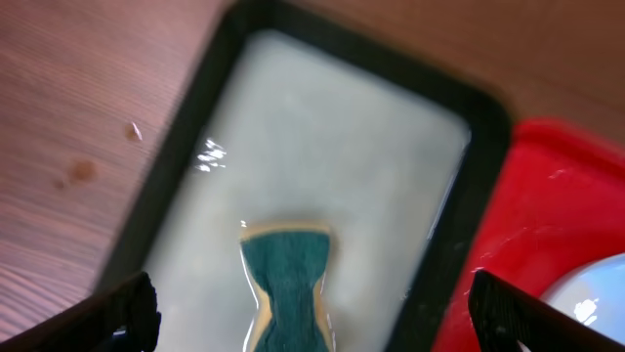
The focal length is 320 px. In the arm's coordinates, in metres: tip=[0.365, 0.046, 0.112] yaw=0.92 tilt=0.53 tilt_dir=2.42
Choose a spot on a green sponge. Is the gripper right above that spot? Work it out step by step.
Green sponge: at (285, 248)
Going straight down, the gripper lands at: (304, 246)
Offset right in the image ≈ -0.010 m
Offset up in the image ≈ -0.001 m
Image right, in the arm's axes = (cos(yaw), sin(yaw)) = (cos(0.92), sin(0.92)) = (0.606, 0.796)
Image up, in the arm's axes = (-sin(yaw), cos(yaw)) = (-0.796, 0.606)
Move = offset right × image right + offset up × image up = -0.010 × (0.606, 0.796) + (-0.001) × (-0.796, 0.606) = (-0.005, -0.009) m
New position = tip + move = (0.365, 0.046) + (-0.005, -0.009) = (0.360, 0.037) m
Distance to move = √((-0.005)² + (-0.009)²) = 0.010 m
Lined up (within 0.02 m)? 0.010 < 0.02, so yes
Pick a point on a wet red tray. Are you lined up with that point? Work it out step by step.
Wet red tray: at (552, 229)
Going straight down, the gripper lands at: (304, 246)
Offset right in the image ≈ 0.179 m
Offset up in the image ≈ 0.008 m
Image right, in the arm's axes = (cos(yaw), sin(yaw)) = (cos(0.92), sin(0.92)) = (0.606, 0.796)
Image up, in the arm's axes = (-sin(yaw), cos(yaw)) = (-0.796, 0.606)
Move = offset right × image right + offset up × image up = 0.179 × (0.606, 0.796) + 0.008 × (-0.796, 0.606) = (0.102, 0.147) m
New position = tip + move = (0.365, 0.046) + (0.102, 0.147) = (0.467, 0.193) m
Distance to move = √(0.102² + 0.147²) = 0.179 m
Lined up (within 0.02 m)? 0.179 ≥ 0.02, so no
